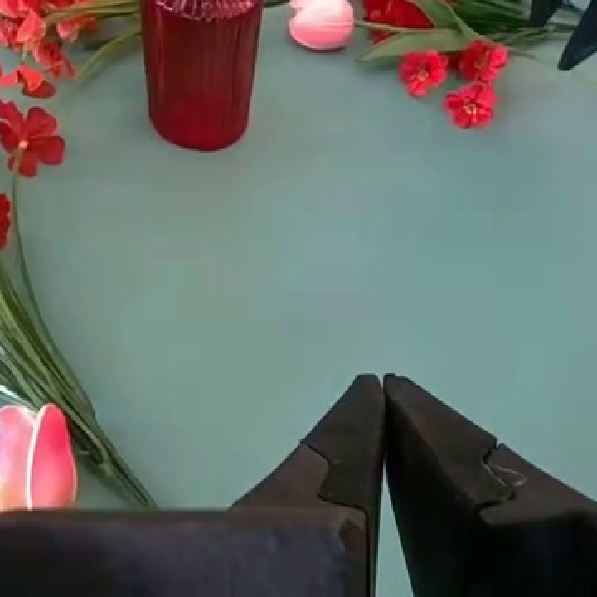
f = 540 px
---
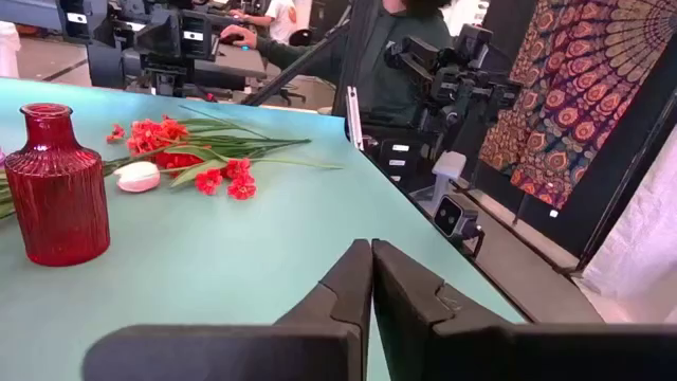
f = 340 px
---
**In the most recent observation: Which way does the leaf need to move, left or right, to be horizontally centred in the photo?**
Right

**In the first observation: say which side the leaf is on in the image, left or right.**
Right

